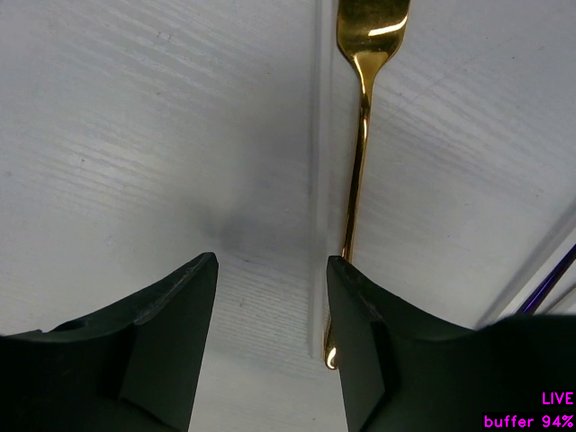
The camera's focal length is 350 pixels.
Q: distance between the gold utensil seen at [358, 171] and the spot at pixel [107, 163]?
~4.0 inches
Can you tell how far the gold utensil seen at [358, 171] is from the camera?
~5.6 inches
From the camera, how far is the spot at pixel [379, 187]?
~5.8 inches
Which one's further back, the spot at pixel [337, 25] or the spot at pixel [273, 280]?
The spot at pixel [273, 280]
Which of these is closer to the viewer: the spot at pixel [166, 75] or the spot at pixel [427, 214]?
The spot at pixel [166, 75]
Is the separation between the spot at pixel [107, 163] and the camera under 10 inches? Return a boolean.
True
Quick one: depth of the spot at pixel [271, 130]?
~5.3 inches
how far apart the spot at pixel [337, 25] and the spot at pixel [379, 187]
~2.5 inches
